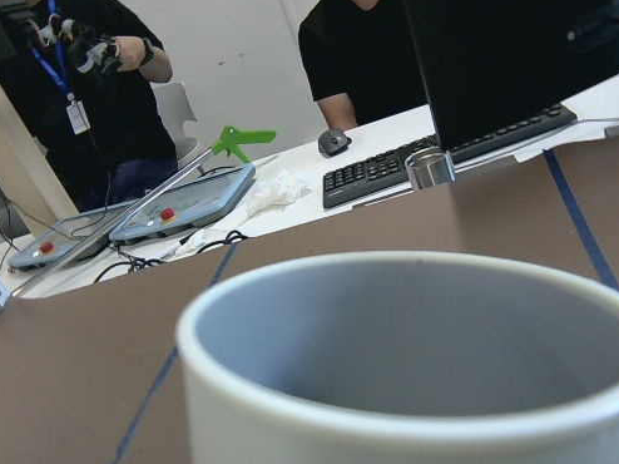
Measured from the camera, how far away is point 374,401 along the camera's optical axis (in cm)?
14.1

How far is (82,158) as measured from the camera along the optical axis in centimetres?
180.6

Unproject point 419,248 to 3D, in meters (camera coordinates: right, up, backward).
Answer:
(0.109, -0.017, -0.573)

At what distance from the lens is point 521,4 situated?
633mm

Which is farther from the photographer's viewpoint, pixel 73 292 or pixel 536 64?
pixel 73 292

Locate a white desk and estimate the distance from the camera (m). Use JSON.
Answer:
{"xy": [298, 211], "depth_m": 1.054}

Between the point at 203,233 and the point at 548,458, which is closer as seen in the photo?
the point at 548,458

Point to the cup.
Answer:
(419, 419)

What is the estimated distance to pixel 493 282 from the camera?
0.13m

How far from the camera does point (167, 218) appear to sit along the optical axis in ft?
3.93

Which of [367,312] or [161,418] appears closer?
[367,312]

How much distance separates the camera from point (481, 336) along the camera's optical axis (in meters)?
0.13

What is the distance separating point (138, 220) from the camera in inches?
50.90

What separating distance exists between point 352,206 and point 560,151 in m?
0.41

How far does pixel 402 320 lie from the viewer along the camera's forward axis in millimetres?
136

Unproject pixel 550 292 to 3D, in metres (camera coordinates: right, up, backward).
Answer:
(0.052, -0.013, -0.122)

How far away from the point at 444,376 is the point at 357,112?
1.51 metres

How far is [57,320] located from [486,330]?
74.7 centimetres

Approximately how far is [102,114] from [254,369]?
5.985 ft
